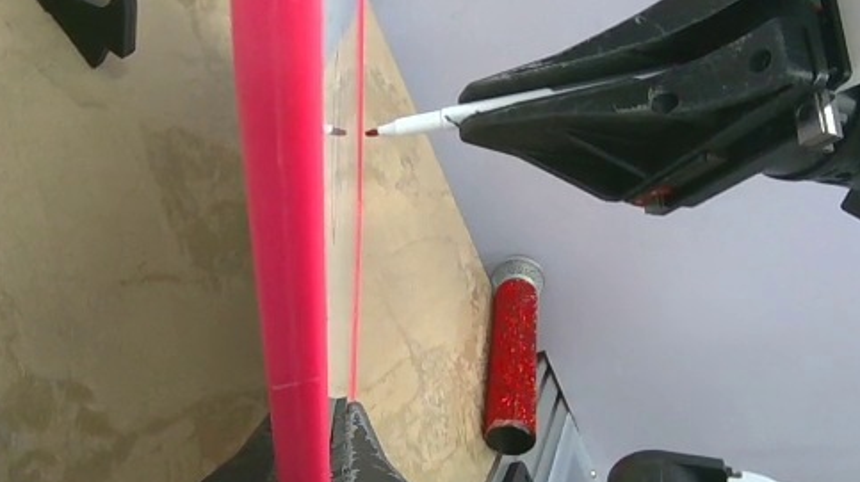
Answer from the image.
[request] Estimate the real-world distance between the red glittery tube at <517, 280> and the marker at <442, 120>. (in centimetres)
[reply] 39.4 cm.
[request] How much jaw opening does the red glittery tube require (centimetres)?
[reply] 4.0 cm.
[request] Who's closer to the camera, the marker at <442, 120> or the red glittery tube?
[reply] The marker.
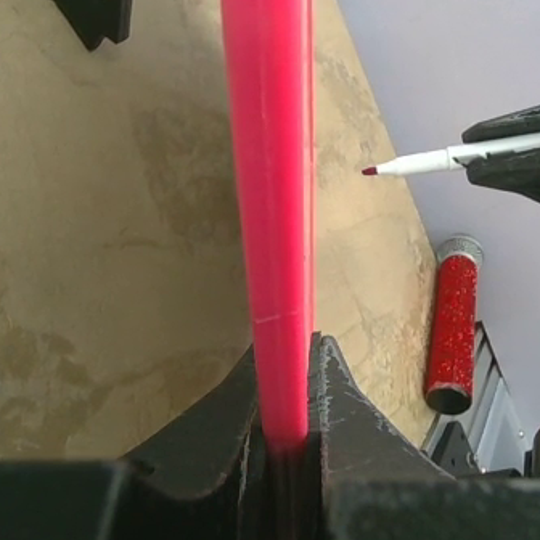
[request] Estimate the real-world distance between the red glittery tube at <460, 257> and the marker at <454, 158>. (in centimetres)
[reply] 43.1 cm.
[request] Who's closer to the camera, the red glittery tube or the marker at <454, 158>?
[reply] The marker.
